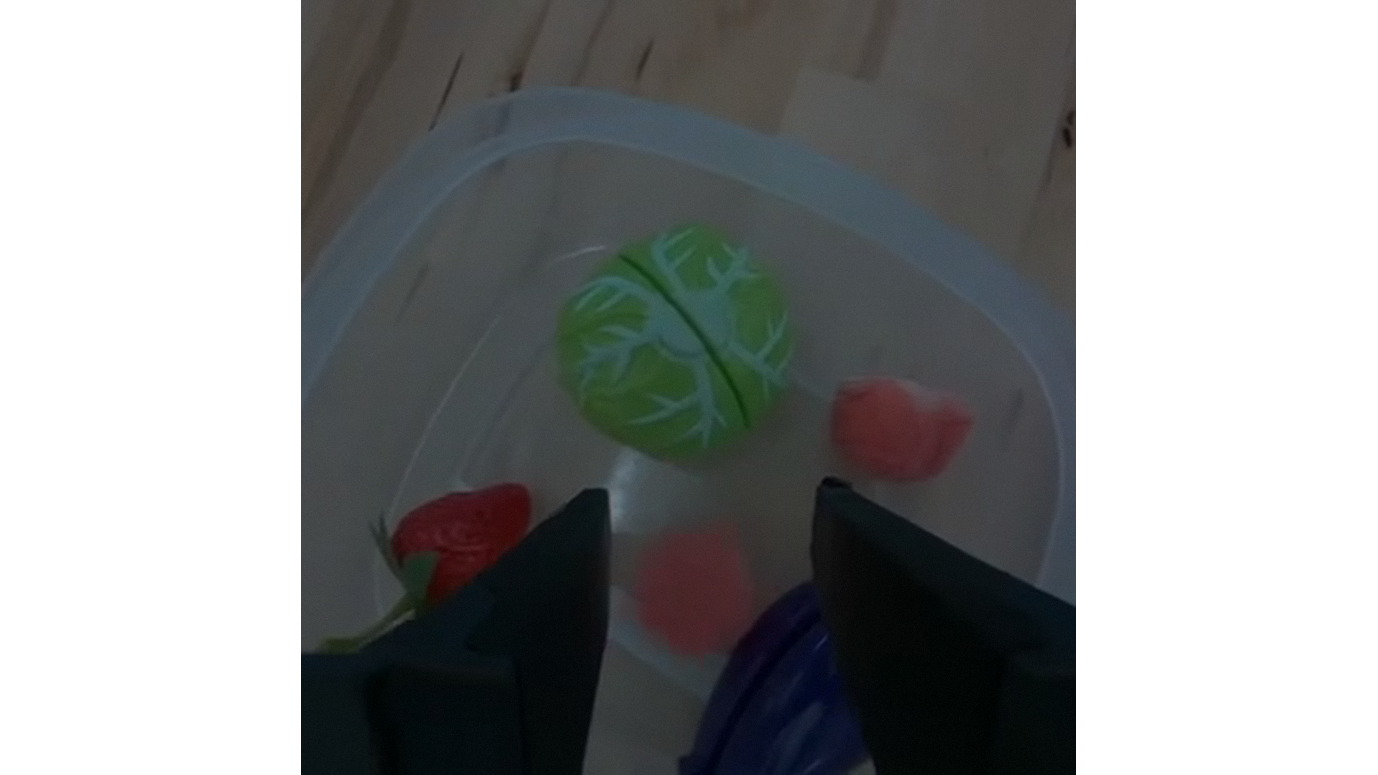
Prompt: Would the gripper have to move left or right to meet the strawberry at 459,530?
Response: left

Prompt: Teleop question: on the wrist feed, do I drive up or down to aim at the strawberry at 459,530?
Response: down

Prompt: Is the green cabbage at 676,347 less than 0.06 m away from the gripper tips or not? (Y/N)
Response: Y.

